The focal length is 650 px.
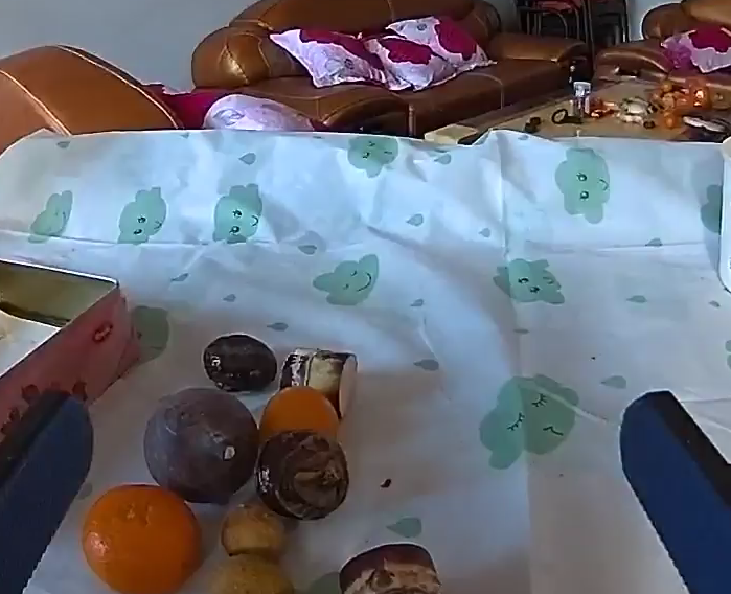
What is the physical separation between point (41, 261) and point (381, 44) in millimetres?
2658

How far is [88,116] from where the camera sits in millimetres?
1321

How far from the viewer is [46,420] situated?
0.309ft

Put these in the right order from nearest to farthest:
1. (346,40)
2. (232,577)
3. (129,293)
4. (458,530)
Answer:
(232,577)
(458,530)
(129,293)
(346,40)

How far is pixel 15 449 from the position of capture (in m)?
0.086

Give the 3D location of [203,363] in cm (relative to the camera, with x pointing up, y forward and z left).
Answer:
(-4.0, 36.7, 9.4)

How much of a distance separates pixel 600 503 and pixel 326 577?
0.117 m

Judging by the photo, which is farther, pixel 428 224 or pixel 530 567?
pixel 428 224

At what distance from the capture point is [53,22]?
225.2 cm

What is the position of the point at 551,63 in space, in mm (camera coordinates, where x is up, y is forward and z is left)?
(1274, 3289, -1045)

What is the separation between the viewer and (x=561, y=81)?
333.1 centimetres

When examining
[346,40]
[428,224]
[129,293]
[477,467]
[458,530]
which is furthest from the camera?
[346,40]

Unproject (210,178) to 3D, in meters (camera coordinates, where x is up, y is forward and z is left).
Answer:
(0.103, 0.548, 0.137)

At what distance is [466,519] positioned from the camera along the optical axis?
0.255 metres

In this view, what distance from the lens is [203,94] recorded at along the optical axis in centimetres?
185.0

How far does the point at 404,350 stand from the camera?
368mm

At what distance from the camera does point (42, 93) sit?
1340 mm

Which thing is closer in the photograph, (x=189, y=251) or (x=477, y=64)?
(x=189, y=251)

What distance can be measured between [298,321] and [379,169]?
0.170 meters

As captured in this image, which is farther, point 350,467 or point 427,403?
point 427,403

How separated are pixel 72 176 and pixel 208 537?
43.5cm

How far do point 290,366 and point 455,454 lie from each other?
9.0 cm

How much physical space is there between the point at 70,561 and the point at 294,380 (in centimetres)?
13.7
